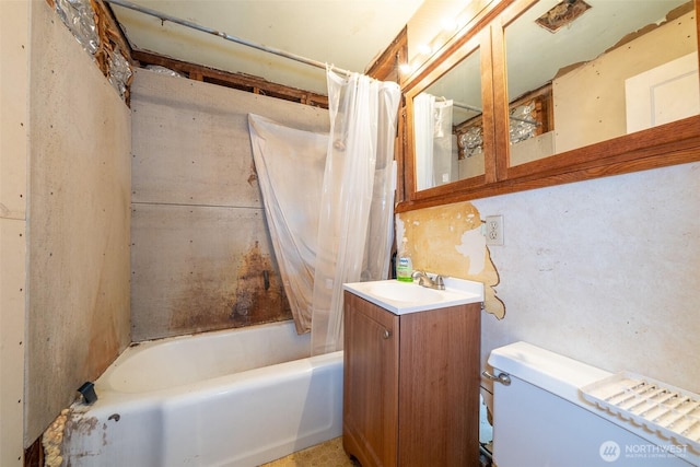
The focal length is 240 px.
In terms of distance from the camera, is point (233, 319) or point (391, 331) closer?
point (391, 331)

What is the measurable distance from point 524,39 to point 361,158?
33.9 inches

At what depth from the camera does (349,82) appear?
1470 mm

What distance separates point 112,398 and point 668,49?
225cm

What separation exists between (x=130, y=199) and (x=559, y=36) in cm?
244

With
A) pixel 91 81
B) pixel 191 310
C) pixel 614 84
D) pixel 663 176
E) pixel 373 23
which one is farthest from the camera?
pixel 191 310

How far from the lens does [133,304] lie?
1.62 metres

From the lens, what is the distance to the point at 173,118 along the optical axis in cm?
173

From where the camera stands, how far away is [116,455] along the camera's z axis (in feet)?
3.06

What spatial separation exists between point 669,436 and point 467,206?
0.85 metres

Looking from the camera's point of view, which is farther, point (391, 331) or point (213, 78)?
point (213, 78)

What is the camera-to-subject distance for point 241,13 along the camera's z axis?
1404mm

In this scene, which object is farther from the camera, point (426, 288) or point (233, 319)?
point (233, 319)

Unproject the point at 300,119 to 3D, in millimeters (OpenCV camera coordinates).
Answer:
(-430, -984, 2084)

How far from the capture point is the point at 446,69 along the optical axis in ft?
4.07

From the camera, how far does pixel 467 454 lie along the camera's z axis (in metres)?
0.98

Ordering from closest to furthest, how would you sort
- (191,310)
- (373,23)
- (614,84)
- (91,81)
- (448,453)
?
(614,84) < (448,453) < (91,81) < (373,23) < (191,310)

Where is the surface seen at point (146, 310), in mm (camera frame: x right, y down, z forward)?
(-1392, 523, 1645)

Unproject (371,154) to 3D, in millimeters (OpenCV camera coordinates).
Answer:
(132, -487, 1489)

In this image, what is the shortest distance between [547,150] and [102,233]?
205cm

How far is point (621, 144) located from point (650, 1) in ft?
1.55

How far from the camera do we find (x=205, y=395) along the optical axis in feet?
3.40

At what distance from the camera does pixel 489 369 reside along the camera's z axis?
1009mm
